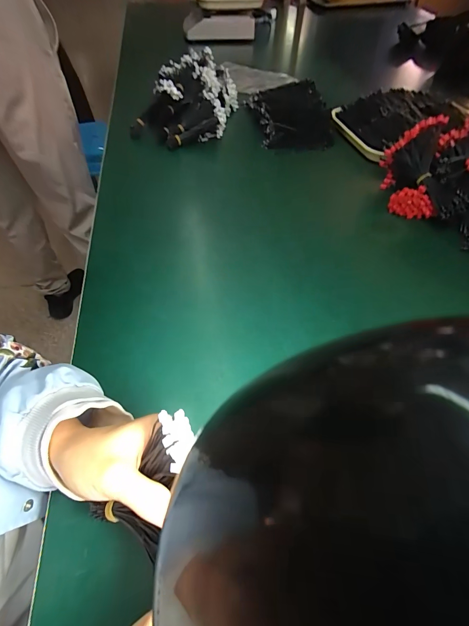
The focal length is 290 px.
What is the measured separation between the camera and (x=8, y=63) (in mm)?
609

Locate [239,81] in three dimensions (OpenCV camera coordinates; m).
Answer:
(0.000, -0.635, 0.943)

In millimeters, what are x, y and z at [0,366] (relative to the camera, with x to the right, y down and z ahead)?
(-241, 61, 278)

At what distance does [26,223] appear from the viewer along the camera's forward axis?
900 millimetres

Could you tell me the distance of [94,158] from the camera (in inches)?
48.17

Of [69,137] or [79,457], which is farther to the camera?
[69,137]

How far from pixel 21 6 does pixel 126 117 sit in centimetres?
22.7

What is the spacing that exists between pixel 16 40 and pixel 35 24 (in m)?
0.059

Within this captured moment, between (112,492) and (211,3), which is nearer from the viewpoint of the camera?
(112,492)

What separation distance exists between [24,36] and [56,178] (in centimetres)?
25.0

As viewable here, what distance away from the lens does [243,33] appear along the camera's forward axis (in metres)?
1.103

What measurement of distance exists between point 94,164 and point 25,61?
2.115 feet

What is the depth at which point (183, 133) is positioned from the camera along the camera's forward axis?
639 mm

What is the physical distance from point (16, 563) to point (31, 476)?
173mm

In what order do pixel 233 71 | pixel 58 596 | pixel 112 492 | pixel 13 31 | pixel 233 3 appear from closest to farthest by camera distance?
pixel 112 492 → pixel 58 596 → pixel 13 31 → pixel 233 71 → pixel 233 3

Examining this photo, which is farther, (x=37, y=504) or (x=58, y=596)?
(x=37, y=504)

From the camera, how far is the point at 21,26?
597 millimetres

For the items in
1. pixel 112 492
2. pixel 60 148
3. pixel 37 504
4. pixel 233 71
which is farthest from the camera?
pixel 233 71

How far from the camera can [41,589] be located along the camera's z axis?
18.6cm

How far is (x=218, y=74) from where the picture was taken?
31.90 inches

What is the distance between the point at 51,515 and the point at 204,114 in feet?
2.356

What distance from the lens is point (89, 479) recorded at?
0.497 feet

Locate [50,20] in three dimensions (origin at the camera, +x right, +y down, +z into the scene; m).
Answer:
(-0.395, -0.589, 0.688)
